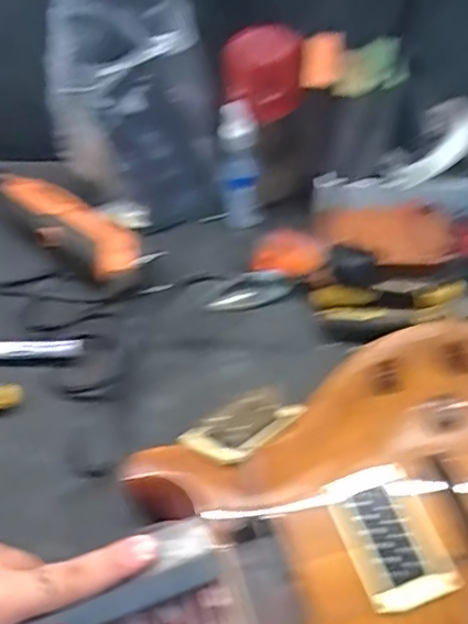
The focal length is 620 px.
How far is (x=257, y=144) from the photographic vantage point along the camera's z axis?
24.34 inches

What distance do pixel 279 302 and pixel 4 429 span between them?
270mm

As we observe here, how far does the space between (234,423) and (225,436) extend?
18mm

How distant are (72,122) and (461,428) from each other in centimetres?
43.0

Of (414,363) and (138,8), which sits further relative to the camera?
(138,8)

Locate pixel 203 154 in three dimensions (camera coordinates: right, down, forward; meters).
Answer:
(-0.032, -0.162, 0.659)

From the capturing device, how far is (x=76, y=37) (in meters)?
0.549

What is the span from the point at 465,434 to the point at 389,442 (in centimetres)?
5.8

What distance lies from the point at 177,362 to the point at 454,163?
322 mm

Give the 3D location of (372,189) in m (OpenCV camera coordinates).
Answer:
(0.137, -0.120, 0.617)

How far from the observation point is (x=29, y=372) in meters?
0.572

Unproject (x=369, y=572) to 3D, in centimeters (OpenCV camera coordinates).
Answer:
(9.1, 17.5, 40.0)

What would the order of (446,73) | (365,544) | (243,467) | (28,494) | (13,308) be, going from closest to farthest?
(365,544) → (243,467) → (28,494) → (13,308) → (446,73)

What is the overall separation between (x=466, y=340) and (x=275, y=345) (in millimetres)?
169

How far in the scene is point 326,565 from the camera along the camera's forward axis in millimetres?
410

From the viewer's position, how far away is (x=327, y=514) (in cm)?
42.1

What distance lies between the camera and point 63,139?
0.608 m

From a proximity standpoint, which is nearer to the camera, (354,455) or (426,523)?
(426,523)

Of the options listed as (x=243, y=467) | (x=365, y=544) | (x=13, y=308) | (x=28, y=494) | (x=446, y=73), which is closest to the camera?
(x=365, y=544)

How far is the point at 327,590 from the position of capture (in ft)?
1.326

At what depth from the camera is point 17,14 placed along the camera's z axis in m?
0.621

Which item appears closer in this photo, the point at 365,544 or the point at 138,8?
the point at 365,544

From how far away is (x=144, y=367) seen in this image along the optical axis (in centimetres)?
55.0
